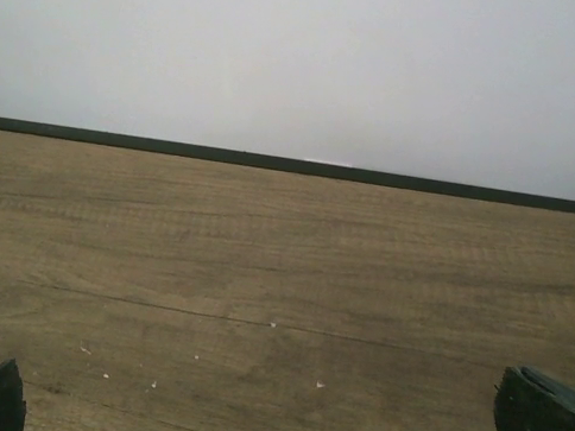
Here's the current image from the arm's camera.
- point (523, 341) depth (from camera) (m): 0.336
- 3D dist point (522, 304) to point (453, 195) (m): 0.136
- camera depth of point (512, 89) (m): 0.403
